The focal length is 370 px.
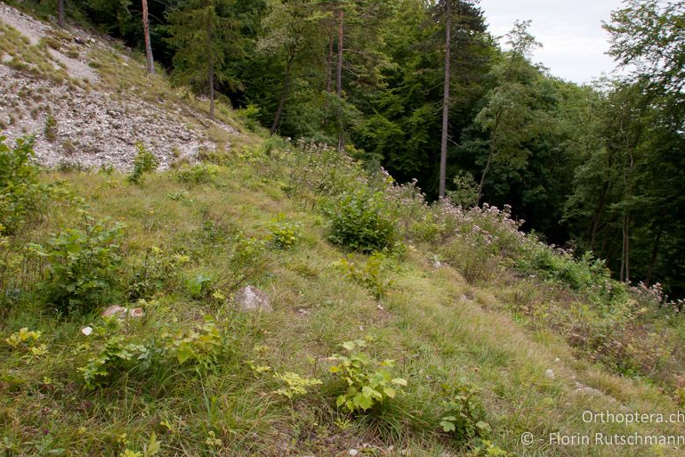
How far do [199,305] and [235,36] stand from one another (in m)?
15.5

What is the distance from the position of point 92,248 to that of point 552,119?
2434 centimetres

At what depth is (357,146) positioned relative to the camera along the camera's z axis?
27.4 m

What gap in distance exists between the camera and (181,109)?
15974 millimetres

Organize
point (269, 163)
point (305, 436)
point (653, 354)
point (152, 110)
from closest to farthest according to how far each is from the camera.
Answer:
point (305, 436)
point (653, 354)
point (269, 163)
point (152, 110)

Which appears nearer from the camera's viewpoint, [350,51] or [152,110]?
[152,110]

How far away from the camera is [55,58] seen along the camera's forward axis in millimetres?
14211

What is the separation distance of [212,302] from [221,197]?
3.89m

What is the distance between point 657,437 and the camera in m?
3.14

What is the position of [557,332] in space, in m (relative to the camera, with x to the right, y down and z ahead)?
(3.11, 1.51, 5.32)

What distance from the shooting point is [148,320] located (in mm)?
2816

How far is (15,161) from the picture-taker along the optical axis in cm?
438

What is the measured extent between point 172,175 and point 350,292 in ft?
17.7

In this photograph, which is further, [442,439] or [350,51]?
[350,51]

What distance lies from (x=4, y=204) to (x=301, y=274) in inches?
125

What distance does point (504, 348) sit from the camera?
3925 millimetres

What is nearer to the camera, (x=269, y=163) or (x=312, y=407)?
(x=312, y=407)

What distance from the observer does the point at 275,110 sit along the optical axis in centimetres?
2051

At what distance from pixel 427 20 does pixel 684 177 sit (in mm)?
14229

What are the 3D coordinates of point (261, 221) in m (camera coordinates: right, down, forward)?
(-1.33, -0.12, 6.04)

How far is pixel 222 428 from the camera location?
7.04ft

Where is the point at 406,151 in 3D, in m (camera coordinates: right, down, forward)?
(4.81, -5.72, 27.53)

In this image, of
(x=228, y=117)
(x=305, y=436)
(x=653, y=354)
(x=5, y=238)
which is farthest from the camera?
(x=228, y=117)
